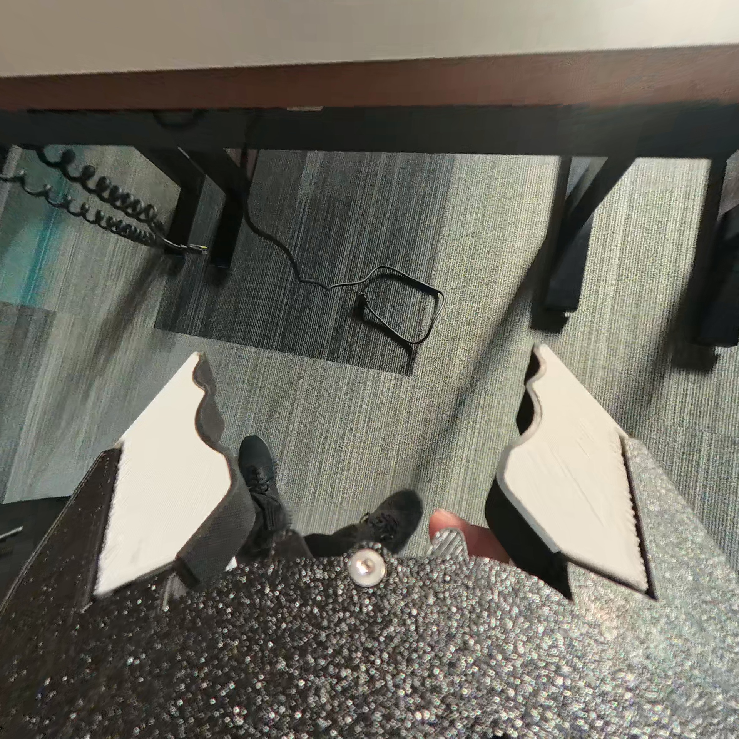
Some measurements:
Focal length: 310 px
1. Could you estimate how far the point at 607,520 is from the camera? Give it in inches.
I'd say 2.5 inches.
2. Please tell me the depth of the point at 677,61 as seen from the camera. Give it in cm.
17.2 centimetres or so.
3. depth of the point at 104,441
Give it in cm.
Its depth is about 107.2 centimetres.
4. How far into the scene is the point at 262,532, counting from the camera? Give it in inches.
32.3 inches.
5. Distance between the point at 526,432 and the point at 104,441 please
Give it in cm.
approx 139.6 centimetres
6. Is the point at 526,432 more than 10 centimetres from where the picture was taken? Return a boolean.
False
